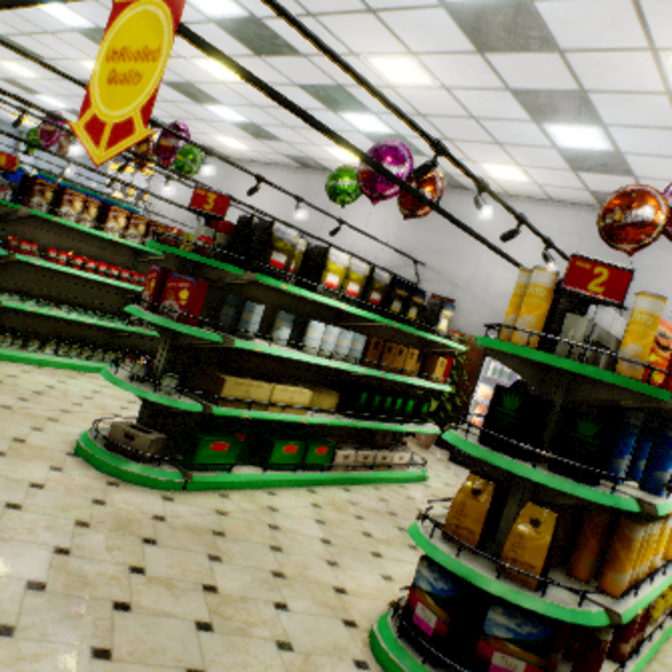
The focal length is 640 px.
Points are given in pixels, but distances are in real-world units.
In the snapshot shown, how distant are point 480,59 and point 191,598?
6230 millimetres

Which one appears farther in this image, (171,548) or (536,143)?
(536,143)

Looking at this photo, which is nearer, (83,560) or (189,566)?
(83,560)

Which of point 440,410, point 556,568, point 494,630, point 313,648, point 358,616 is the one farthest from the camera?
point 440,410

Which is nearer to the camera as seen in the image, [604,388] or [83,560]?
[604,388]

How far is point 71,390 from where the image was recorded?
25.1 feet

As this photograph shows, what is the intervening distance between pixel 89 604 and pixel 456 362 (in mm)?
9269

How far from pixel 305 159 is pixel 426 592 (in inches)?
482

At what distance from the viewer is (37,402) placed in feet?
21.9

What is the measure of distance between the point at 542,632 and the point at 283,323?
147 inches

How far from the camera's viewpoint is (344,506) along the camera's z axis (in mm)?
6440

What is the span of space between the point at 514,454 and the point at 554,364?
1.73 feet

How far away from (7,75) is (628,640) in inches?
675

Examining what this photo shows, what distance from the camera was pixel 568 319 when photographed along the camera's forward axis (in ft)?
11.8

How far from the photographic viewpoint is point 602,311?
14.1ft

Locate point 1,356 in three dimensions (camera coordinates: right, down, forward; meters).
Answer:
(-4.19, 0.25, 7.98)

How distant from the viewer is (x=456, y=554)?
3.45m

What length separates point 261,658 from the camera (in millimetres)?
3292

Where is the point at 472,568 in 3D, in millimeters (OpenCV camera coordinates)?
(707, 1209, 3362)

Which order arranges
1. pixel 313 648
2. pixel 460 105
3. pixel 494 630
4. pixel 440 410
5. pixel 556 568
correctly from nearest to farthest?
pixel 494 630, pixel 313 648, pixel 556 568, pixel 460 105, pixel 440 410

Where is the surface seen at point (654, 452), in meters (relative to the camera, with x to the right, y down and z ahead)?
(1.85, 0.67, 3.75)

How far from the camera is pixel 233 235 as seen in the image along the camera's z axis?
18.8 feet

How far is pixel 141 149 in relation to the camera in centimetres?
991
